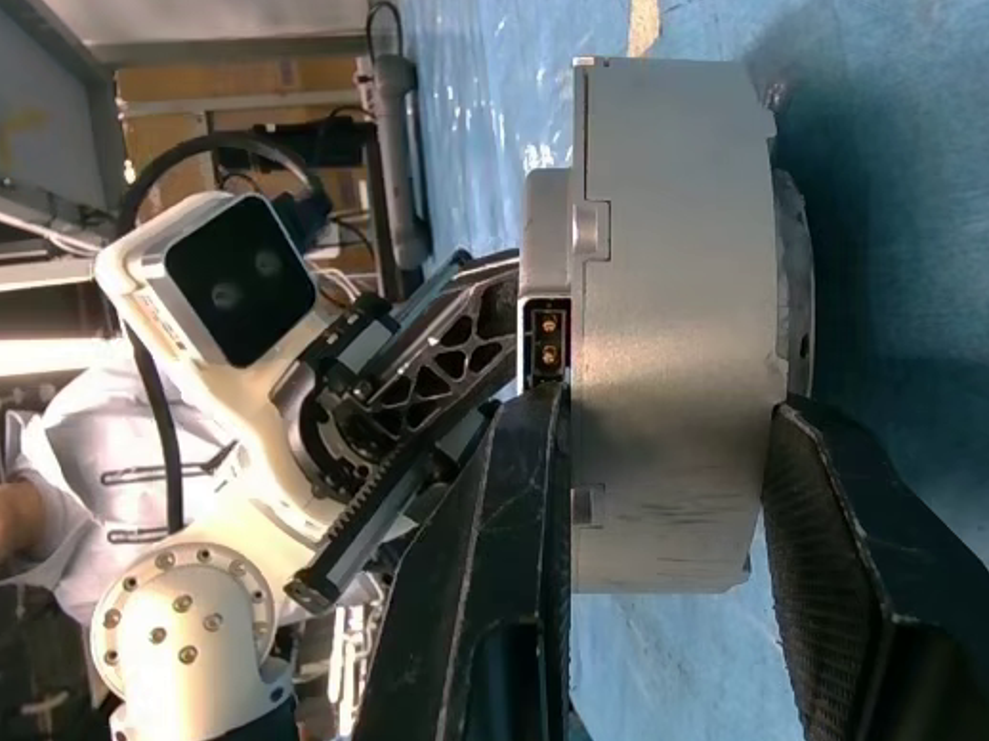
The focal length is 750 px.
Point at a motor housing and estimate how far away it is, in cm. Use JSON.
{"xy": [667, 329], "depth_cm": 9.0}
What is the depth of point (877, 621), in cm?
6.1
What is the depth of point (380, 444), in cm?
19.7
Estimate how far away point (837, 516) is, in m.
0.070
